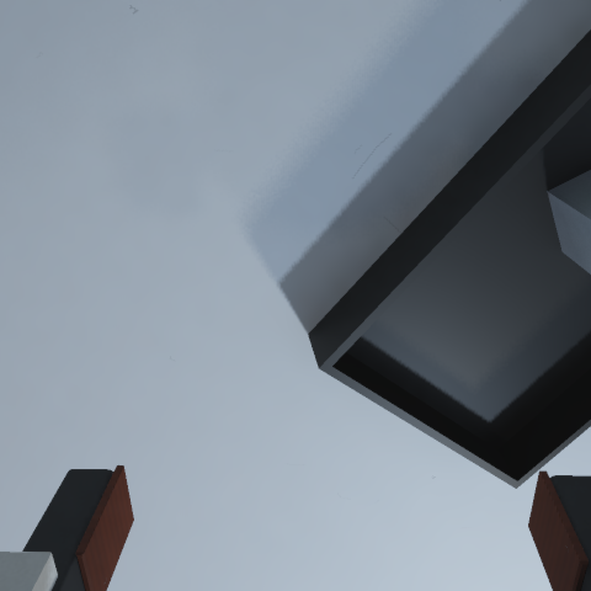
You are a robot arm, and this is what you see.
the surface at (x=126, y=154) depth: 19.7 cm
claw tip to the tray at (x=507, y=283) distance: 15.1 cm
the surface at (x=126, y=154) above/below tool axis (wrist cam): up 5.1 cm
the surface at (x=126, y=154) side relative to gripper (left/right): left
